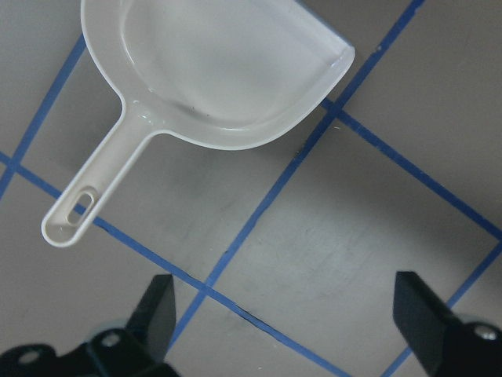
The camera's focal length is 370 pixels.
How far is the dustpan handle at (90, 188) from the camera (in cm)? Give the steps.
Actual size ≈ 12.7 cm
Opposite edges: (50, 243), (145, 116)
Size in the image = √((145 − 50)² + (243 − 116)²) = 159 px
Distance = focal length × actual size / size in the image = 370 × 12.7 / 159 = 29.6 cm
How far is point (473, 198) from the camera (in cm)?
39.0
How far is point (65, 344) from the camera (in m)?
0.431
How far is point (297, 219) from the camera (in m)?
0.396
